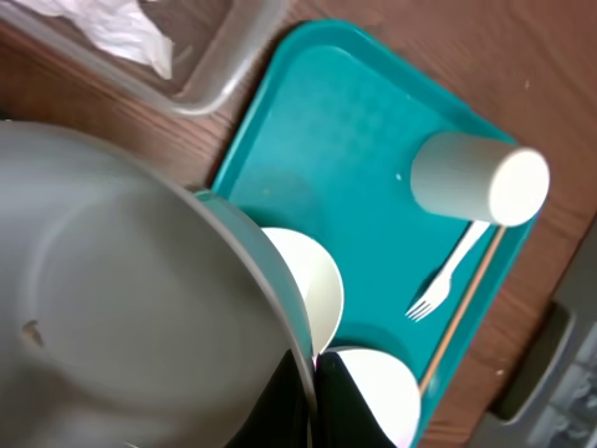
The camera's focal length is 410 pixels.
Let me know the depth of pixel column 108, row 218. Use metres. 0.122 m
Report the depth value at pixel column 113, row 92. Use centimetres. 26.0 cm
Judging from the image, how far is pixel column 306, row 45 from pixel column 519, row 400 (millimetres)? 443 mm
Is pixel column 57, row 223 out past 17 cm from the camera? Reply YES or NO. NO
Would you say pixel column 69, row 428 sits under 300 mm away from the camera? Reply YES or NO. YES
